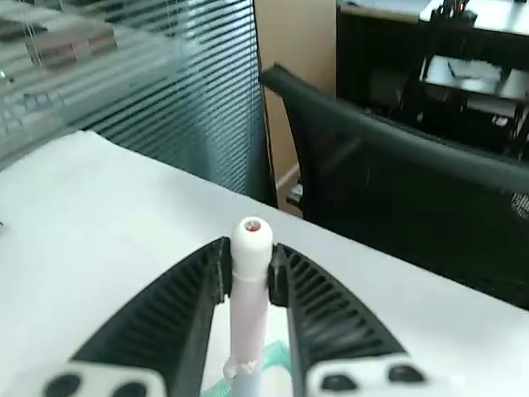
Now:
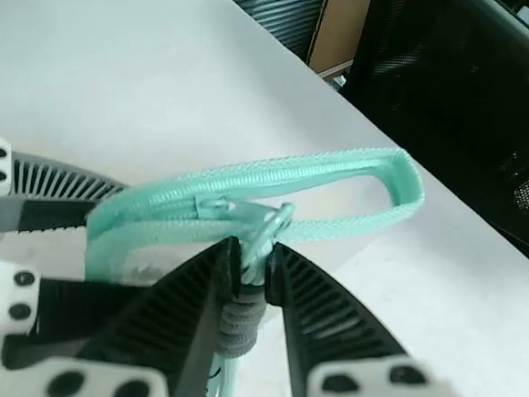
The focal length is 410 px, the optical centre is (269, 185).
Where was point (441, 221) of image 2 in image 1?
[436, 305]
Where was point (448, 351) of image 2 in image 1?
out of view
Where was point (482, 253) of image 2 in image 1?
[486, 323]
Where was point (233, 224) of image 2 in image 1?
out of view
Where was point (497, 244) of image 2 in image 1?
[497, 307]
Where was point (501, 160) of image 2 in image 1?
[468, 224]
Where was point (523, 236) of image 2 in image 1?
[525, 283]
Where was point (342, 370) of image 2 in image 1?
on the gripper
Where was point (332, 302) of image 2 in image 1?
on the gripper
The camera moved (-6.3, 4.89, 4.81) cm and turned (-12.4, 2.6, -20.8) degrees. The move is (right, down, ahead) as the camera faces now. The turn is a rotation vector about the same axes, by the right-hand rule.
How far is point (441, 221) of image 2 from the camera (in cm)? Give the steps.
In image 1: (436, 305)
Lens distortion: small
Corrected for the turn = (436, 305) rotated by (12.4, -2.6, 20.8) degrees = (373, 258)
Shift in x = 373 − 441 = -68 px
Pixels from centre = 373 − 269 = 104 px
Depth = (focal length × move right − pixels from centre × move ahead) / shift = (410 × (-6.3) − 104 × 4.81) / (-68) = (-2583 − 500.24) / (-68) = -3083.24 / (-68) = 45.3 cm
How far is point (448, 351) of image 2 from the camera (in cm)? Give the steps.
In image 1: out of view, so can't triangulate
Depth by eye ≈ 36.8 cm
